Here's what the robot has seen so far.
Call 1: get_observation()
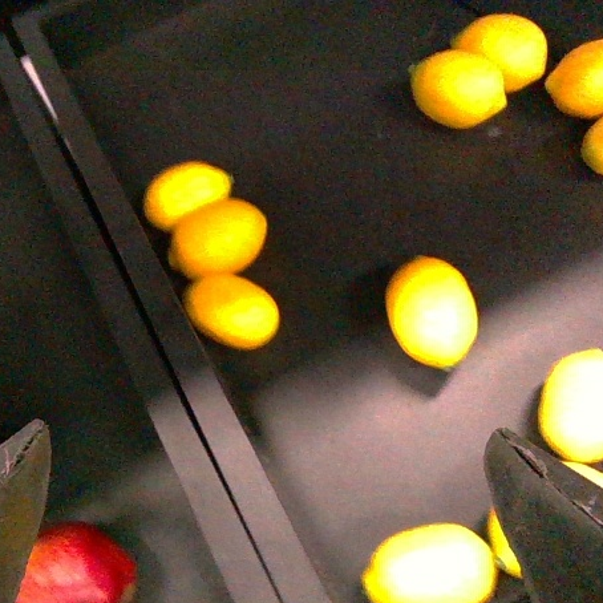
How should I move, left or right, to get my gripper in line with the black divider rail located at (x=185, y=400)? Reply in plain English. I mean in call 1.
It's left for the black divider rail located at (x=185, y=400).
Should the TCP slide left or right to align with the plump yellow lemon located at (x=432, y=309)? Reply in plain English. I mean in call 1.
Right, I think.
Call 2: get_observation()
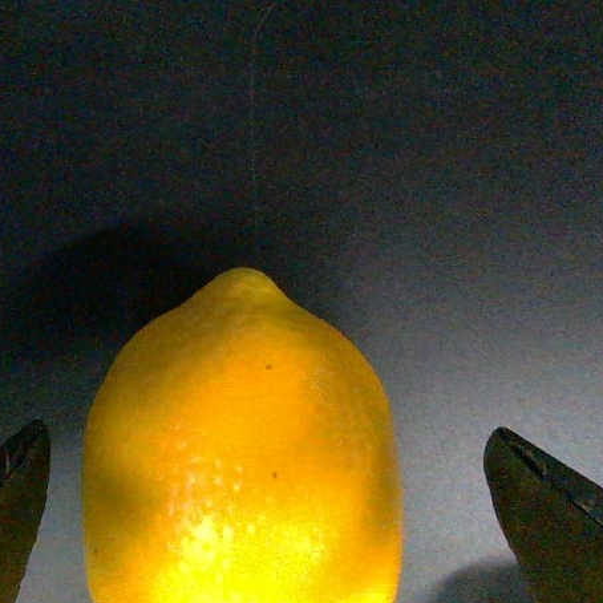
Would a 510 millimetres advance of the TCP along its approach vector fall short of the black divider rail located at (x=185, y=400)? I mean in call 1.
no
